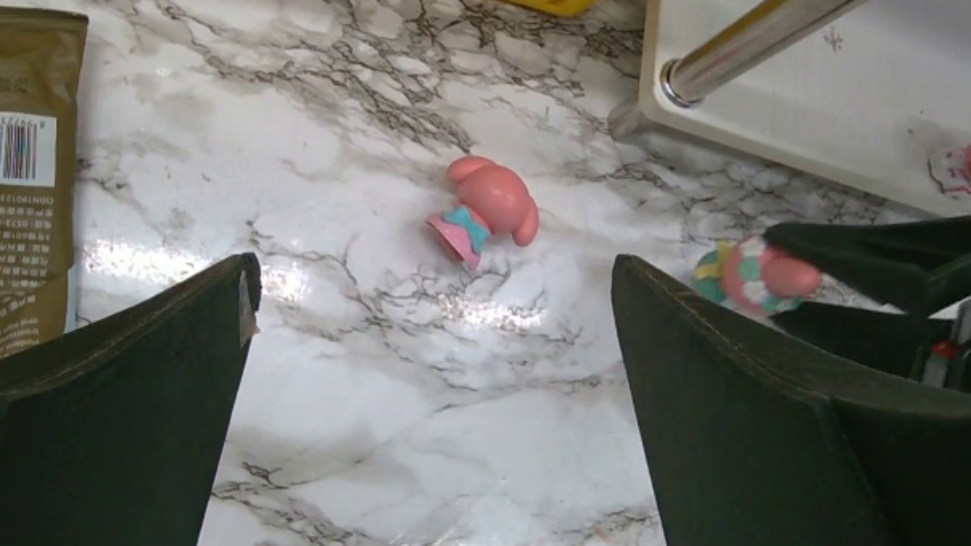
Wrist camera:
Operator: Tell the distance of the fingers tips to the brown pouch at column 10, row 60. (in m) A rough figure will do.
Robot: Estimated at 0.25 metres.
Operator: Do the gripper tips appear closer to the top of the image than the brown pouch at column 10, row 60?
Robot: No.
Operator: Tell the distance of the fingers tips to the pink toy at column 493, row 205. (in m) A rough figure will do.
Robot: Estimated at 0.19 metres.
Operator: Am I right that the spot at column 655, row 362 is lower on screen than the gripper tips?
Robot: Yes.
